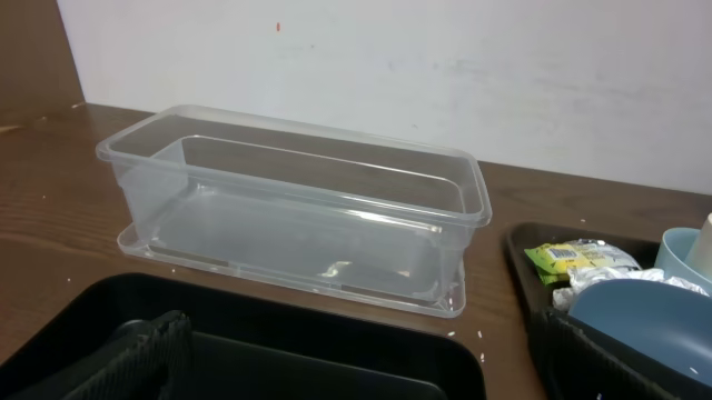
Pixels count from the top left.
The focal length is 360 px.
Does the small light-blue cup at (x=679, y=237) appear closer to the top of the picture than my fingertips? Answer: yes
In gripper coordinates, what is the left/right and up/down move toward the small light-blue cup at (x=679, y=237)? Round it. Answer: 34cm to the right, then 13cm down
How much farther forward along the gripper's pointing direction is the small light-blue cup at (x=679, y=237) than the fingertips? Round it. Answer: 25cm
